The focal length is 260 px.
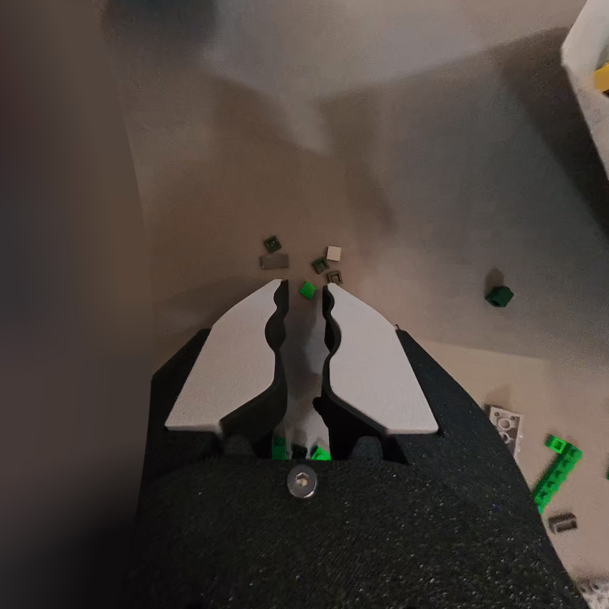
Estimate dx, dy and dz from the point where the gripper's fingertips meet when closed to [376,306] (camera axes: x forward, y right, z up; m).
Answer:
(0.012, 0.043, -0.011)

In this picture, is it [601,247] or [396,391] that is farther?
[601,247]

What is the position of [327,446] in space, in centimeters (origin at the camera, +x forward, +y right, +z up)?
(15.5, 1.4, -8.6)

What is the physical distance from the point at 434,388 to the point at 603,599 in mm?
223

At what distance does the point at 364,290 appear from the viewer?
0.155 meters

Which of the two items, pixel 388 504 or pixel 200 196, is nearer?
pixel 388 504

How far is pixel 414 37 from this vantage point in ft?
0.508

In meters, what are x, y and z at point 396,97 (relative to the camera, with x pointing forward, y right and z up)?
(0.155, 0.055, 0.125)

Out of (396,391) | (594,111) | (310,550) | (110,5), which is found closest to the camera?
(310,550)

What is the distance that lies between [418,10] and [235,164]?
5.72 inches

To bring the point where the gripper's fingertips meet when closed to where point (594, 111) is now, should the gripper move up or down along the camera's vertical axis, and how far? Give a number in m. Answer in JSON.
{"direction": "up", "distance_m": 0.087}

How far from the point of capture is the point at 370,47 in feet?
0.505

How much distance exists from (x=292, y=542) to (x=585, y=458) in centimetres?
21.9

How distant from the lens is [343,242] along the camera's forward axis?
0.154 m

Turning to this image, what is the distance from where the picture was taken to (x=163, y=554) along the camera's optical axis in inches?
1.60

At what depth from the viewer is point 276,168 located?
15.3 cm

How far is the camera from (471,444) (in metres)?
0.060

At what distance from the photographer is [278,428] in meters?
0.153

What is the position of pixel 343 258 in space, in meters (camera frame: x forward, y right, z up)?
(0.155, 0.023, 0.028)

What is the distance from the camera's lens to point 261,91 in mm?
152

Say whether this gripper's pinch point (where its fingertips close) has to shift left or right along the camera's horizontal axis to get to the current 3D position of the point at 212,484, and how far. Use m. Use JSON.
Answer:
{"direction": "left", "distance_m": 0.018}

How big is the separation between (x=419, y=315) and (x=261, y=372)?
0.116 metres

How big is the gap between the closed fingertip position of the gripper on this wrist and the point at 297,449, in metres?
0.095

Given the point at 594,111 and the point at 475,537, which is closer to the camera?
the point at 475,537

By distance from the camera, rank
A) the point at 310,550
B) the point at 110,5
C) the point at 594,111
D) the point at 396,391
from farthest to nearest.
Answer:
1. the point at 110,5
2. the point at 594,111
3. the point at 396,391
4. the point at 310,550

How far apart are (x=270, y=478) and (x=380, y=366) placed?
0.146 ft

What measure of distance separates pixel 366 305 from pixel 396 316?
58 mm
